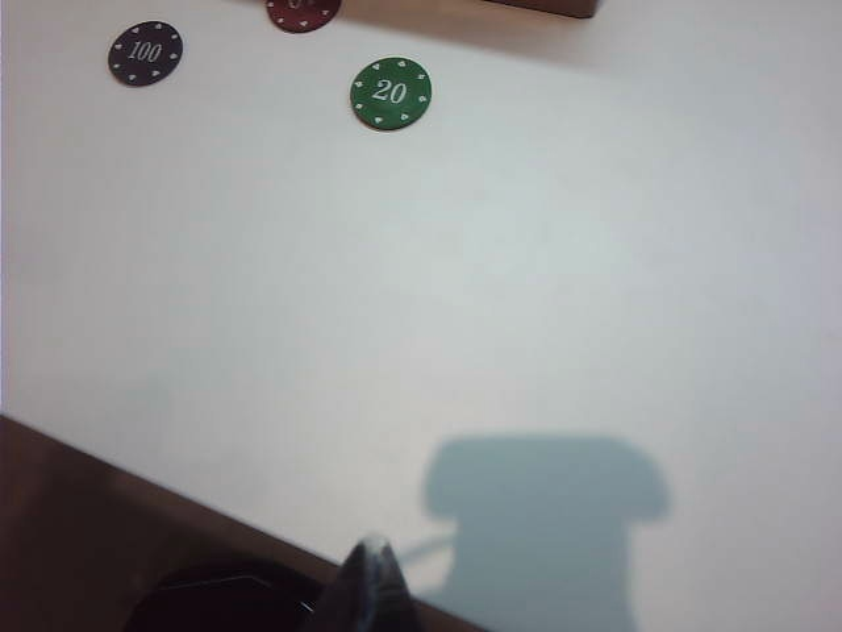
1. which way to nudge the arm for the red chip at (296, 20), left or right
left
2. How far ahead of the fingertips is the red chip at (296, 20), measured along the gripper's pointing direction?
0.272 metres
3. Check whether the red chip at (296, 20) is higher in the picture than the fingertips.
yes
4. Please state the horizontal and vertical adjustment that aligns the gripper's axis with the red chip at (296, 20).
0.063 metres to the left, 0.050 metres up
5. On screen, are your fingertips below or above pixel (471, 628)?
above
